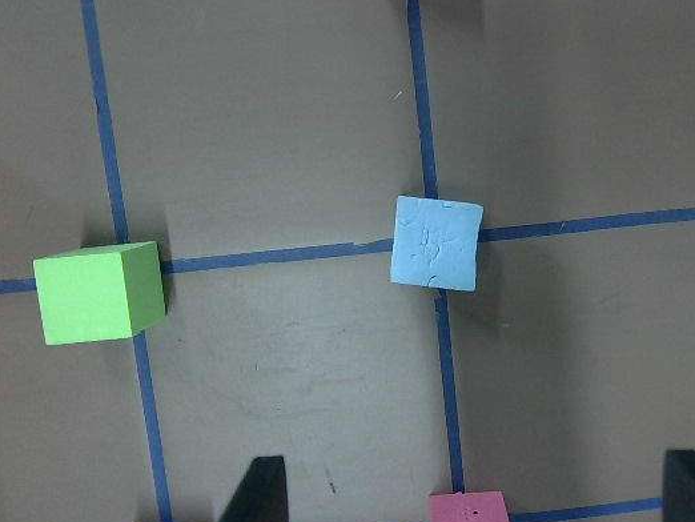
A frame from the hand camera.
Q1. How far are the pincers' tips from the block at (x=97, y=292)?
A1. 349 millimeters

